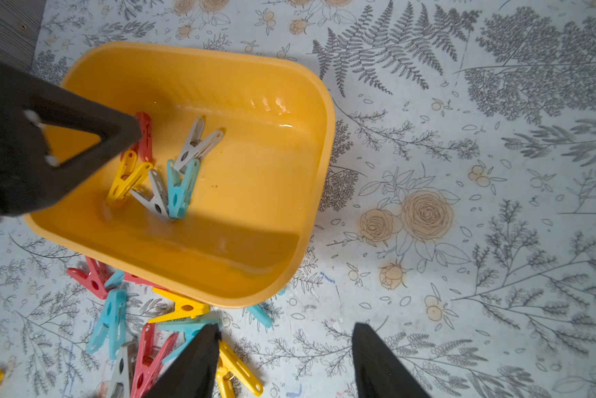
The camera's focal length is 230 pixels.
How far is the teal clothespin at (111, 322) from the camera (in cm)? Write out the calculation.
True span ≈ 2.6 cm
Opposite edges: (98, 318), (125, 328)
Span in pixels = √((125 - 98)² + (328 - 318)²) = 29 px
Distance from the camera = focal length · true span / span in pixels = 230 · 2.6 / 29 = 20.6 cm
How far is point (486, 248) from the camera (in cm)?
18.0
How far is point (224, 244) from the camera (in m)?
0.216
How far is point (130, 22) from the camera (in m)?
0.299
